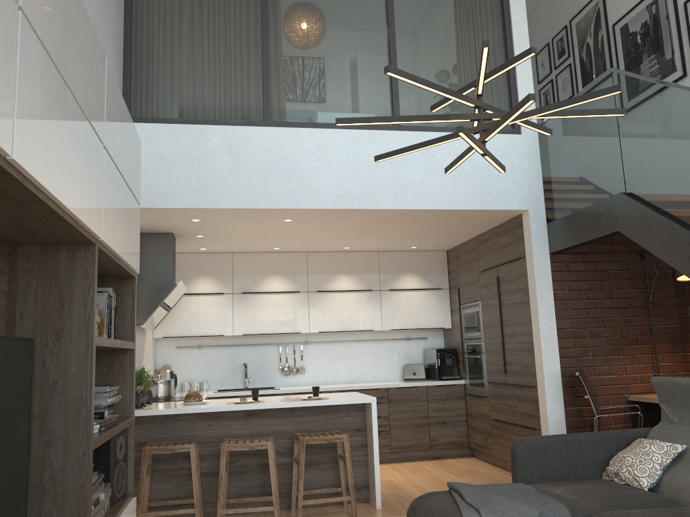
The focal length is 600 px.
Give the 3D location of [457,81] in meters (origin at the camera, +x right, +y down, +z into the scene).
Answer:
(1.02, -1.61, 5.43)

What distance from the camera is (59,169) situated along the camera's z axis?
5.87 ft

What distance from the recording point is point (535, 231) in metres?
5.28

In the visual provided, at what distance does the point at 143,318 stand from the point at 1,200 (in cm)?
366

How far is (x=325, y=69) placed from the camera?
5216 mm

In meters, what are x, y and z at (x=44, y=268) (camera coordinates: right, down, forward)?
(-1.16, 0.04, 2.30)

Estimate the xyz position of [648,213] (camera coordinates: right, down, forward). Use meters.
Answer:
(2.04, -0.30, 4.02)

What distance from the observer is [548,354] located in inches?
201

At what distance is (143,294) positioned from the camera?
17.6ft

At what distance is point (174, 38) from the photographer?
5009mm

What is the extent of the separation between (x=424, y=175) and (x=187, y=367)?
3.59m

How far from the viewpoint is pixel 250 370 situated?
697 centimetres

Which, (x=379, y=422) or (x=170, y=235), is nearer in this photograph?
(x=170, y=235)

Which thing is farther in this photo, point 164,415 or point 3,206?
point 164,415

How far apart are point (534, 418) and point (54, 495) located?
4.13 metres

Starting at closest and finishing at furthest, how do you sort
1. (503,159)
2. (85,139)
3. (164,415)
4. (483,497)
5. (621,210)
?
(85,139) → (483,497) → (621,210) → (164,415) → (503,159)

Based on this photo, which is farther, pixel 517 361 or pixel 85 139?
pixel 517 361

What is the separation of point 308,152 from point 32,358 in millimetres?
3244

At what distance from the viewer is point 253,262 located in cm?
686

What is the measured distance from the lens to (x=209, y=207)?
4.79 metres

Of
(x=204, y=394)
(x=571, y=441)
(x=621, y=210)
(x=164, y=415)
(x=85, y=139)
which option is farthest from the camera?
(x=204, y=394)

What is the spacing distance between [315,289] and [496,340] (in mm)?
2149

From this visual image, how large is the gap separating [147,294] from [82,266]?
10.3 feet
